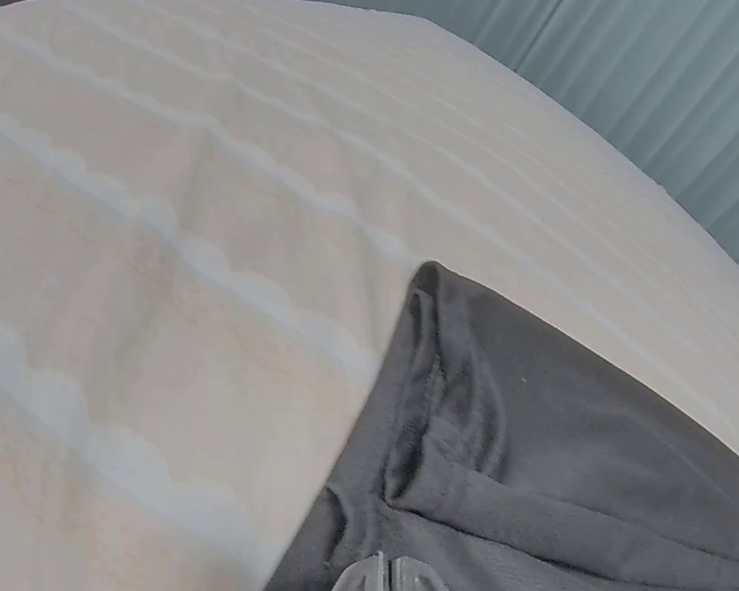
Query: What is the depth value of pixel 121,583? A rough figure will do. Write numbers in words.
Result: seven centimetres
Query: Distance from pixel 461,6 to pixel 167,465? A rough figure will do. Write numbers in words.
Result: one hundred sixty-nine centimetres
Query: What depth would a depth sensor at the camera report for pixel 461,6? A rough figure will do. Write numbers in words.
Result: one hundred thirty-one centimetres
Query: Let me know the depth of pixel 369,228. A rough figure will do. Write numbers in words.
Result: twenty-one centimetres
